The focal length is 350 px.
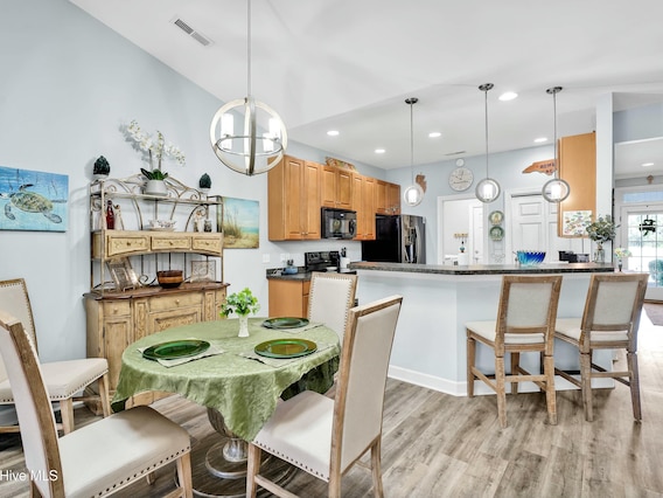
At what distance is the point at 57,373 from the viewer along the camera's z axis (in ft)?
7.07

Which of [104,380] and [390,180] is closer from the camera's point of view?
[104,380]

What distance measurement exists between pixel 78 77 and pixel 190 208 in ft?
4.55

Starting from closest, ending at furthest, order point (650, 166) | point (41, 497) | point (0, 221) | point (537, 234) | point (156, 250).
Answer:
point (41, 497), point (0, 221), point (156, 250), point (537, 234), point (650, 166)

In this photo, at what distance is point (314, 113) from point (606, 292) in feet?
10.3

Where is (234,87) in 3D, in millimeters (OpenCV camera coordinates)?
(-1023, -1693, 3652)

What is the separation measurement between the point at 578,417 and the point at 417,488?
1.49m

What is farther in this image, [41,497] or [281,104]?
[281,104]

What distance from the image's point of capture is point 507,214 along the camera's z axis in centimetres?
554

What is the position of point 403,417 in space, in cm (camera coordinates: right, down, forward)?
(52, 122, 253)

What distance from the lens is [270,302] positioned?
4528mm

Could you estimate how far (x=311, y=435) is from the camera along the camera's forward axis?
4.73 feet

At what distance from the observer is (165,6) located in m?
2.60

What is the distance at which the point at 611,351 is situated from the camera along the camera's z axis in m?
3.10

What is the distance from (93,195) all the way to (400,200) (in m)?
5.13

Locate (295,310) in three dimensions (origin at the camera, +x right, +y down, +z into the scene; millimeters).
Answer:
(-439, 752, 4287)

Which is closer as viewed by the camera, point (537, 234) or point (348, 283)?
point (348, 283)

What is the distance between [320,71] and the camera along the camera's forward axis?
3280 millimetres

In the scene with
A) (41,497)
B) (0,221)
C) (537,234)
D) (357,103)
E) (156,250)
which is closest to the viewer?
(41,497)

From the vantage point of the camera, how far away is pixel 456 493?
5.76 ft

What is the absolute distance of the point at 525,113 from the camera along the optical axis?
13.1 feet

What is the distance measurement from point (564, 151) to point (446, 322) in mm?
2760

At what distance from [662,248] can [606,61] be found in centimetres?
618
